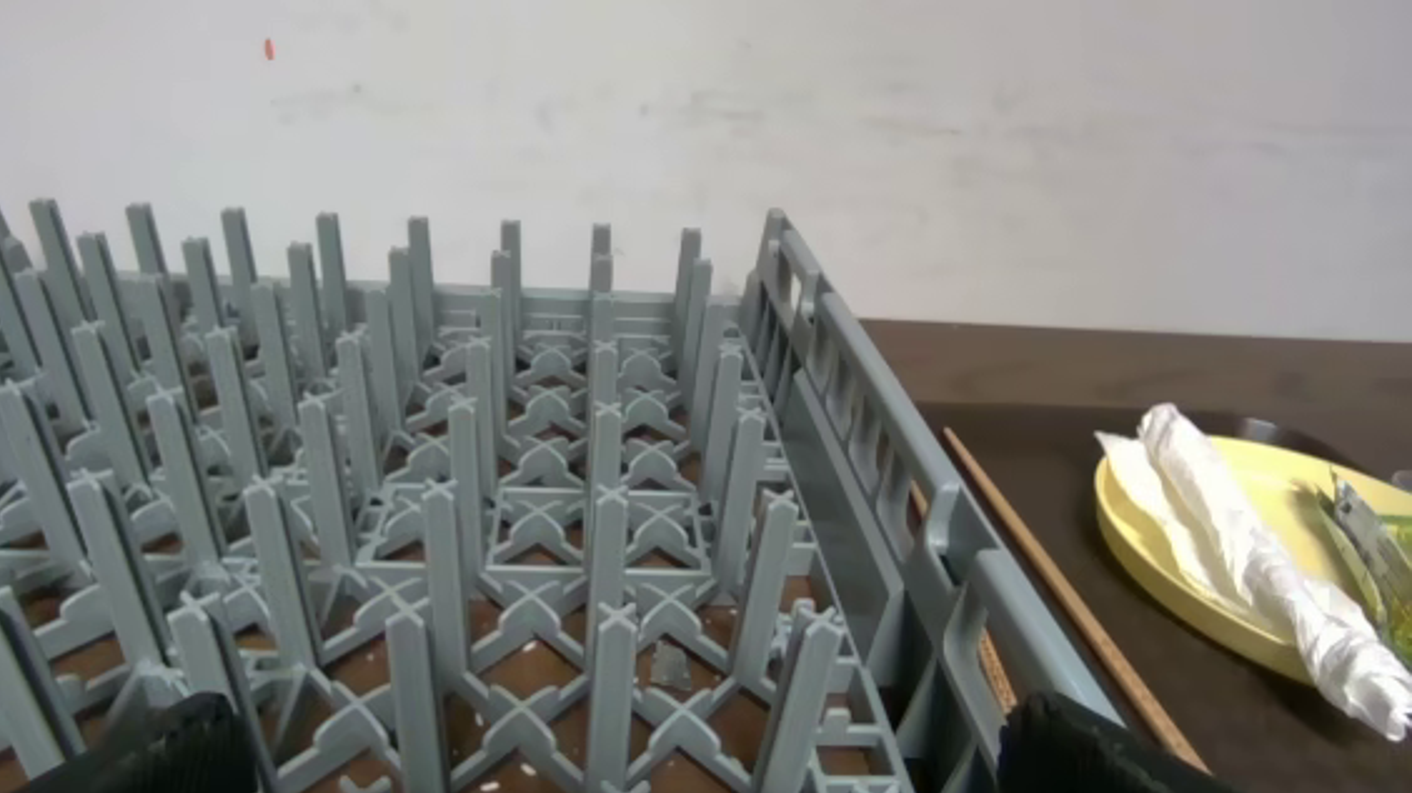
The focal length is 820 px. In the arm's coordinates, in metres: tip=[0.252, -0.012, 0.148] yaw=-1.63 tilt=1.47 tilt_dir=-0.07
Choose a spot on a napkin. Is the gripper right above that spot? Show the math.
Napkin: at (1170, 466)
Spot straight below the gripper: below the image
Offset right in the image ≈ 0.282 m
Offset up in the image ≈ 0.273 m
Image right, in the arm's axes = (cos(yaw), sin(yaw)) = (cos(-1.63), sin(-1.63)) = (-0.059, -0.998)
Image up, in the arm's axes = (-sin(yaw), cos(yaw)) = (0.998, -0.059)
Move = offset right * image right + offset up * image up = 0.282 * (-0.059, -0.998) + 0.273 * (0.998, -0.059) = (0.256, -0.298) m
New position = tip + move = (0.252, -0.012) + (0.256, -0.298) = (0.508, -0.310) m
Length of the move = sqrt(0.256^2 + (-0.298)^2) = 0.393 m
Lined up (within 0.02 m)? 0.393 >= 0.02, so no
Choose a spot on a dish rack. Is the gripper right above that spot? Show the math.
Dish rack: at (401, 429)
Spot straight below the gripper: below the image
Offset right in the image ≈ -0.101 m
Offset up in the image ≈ 0.296 m
Image right, in the arm's axes = (cos(yaw), sin(yaw)) = (cos(-1.63), sin(-1.63)) = (-0.059, -0.998)
Image up, in the arm's axes = (-sin(yaw), cos(yaw)) = (0.998, -0.059)
Move = offset right * image right + offset up * image up = -0.101 * (-0.059, -0.998) + 0.296 * (0.998, -0.059) = (0.301, 0.083) m
New position = tip + move = (0.252, -0.012) + (0.301, 0.083) = (0.553, 0.071) m
Length of the move = sqrt(0.301^2 + 0.083^2) = 0.312 m
Lined up (within 0.02 m)? 0.312 >= 0.02, so no
